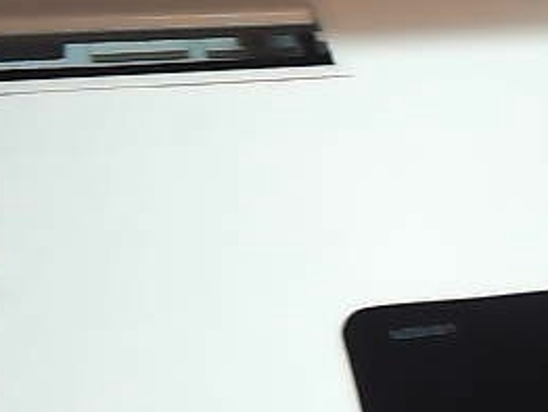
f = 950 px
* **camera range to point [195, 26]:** 72.9 centimetres
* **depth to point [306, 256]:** 54.3 centimetres
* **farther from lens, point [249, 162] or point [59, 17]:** Point [59, 17]
